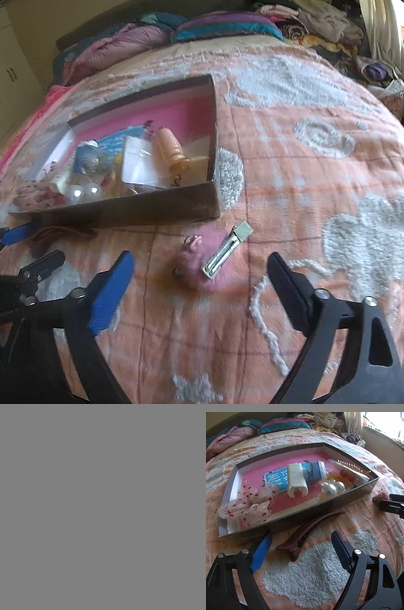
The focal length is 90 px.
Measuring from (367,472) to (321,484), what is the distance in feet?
0.404

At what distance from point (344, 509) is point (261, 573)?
0.162 metres

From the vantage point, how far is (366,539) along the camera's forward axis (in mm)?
124

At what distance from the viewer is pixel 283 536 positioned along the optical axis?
0.410ft

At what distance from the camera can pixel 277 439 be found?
434 mm

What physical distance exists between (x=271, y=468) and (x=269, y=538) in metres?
0.191

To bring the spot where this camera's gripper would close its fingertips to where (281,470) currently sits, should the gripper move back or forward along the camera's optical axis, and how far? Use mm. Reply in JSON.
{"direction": "forward", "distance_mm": 79}

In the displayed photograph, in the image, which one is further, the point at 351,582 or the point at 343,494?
the point at 343,494

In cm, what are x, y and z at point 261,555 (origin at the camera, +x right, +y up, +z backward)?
(-4.3, -4.4, -7.7)

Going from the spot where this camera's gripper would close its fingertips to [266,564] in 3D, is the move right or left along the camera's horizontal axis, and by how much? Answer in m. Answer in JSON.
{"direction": "left", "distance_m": 0.045}

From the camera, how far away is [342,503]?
139 millimetres

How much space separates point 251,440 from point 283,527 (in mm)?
944

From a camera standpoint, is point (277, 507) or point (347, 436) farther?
point (347, 436)

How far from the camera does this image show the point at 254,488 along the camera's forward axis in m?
0.148

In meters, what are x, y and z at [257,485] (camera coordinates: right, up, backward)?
(-0.104, 0.055, -0.182)

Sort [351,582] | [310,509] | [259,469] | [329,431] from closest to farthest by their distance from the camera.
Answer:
1. [351,582]
2. [310,509]
3. [259,469]
4. [329,431]

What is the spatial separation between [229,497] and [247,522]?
0.327 ft

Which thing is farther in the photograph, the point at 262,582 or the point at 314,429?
the point at 314,429

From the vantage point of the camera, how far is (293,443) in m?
0.347

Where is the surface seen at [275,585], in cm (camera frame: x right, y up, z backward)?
(-3.6, -9.6, -8.8)

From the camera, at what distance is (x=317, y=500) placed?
0.156 meters

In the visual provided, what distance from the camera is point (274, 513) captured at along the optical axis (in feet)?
0.466

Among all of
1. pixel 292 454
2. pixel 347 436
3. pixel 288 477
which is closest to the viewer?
pixel 288 477

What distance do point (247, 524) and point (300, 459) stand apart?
22.9 cm

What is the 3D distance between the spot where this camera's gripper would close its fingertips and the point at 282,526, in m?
0.030

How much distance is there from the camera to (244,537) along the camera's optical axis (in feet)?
0.314

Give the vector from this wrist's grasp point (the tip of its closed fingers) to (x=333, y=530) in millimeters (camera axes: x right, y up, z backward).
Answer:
(49, 3, -4)
